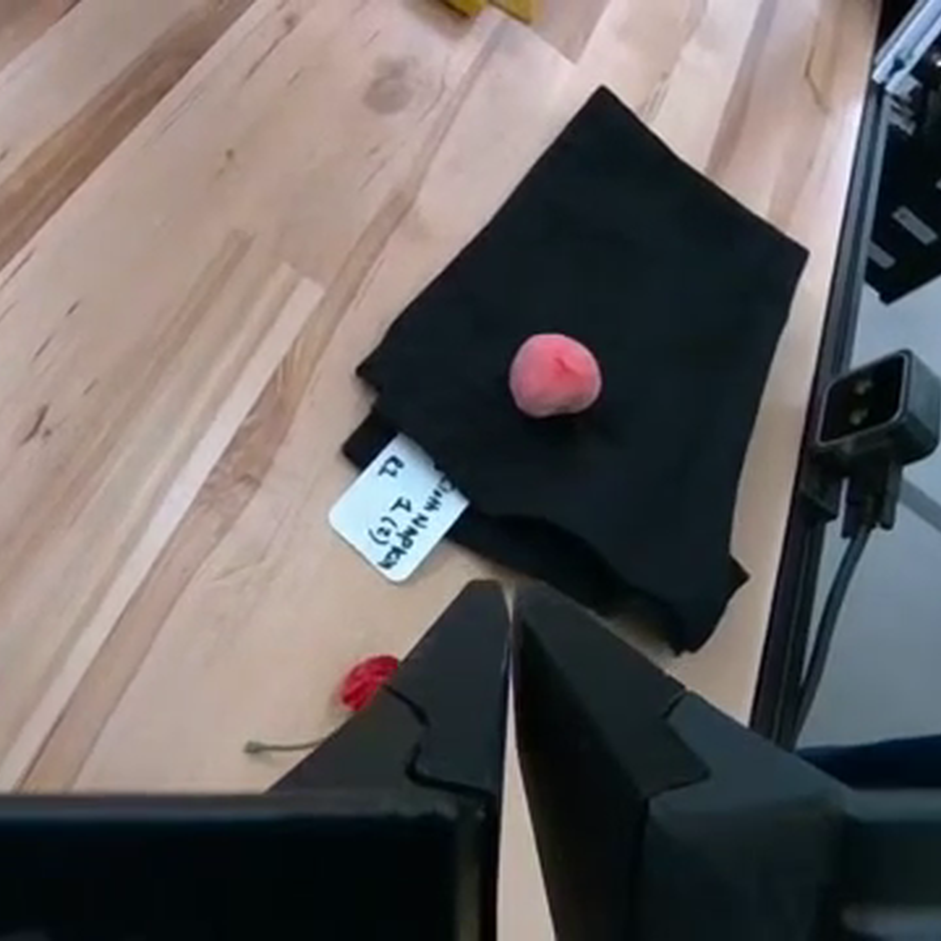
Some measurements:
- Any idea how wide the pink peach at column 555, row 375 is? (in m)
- Approx. 0.035 m
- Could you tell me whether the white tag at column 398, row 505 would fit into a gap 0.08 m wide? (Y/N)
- Y
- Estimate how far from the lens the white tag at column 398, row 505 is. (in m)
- Approx. 0.299 m
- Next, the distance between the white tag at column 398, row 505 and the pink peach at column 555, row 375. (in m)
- Approx. 0.077 m
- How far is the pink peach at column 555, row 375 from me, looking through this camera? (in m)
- Approx. 0.317 m
